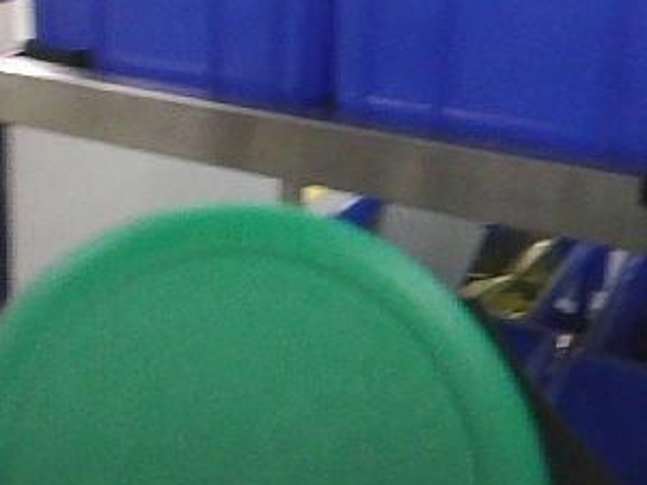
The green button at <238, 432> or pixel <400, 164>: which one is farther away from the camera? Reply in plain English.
Comparing the green button at <238, 432> with pixel <400, 164>, the object at greater depth is pixel <400, 164>.
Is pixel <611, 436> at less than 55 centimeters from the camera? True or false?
False
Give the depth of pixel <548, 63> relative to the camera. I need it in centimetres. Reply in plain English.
The camera is separated from pixel <548, 63> by 84.5 centimeters.
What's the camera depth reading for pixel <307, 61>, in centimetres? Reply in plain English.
The distance from the camera to pixel <307, 61> is 94.1 centimeters.
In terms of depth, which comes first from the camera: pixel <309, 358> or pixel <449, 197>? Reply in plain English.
Between pixel <449, 197> and pixel <309, 358>, the nearer to the camera turns out to be pixel <309, 358>.
